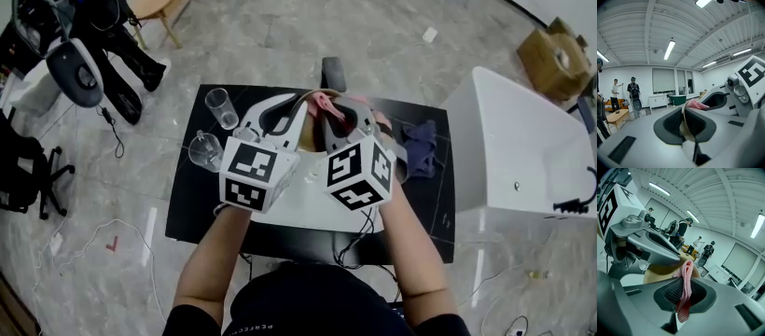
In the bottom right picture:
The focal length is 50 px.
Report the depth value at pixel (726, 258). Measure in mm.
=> 2246 mm
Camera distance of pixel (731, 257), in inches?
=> 80.3 in
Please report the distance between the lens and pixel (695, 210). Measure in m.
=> 2.157 m
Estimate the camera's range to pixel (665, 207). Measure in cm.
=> 301.3 cm
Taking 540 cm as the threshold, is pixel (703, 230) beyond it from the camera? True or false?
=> False
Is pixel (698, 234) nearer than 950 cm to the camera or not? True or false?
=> True
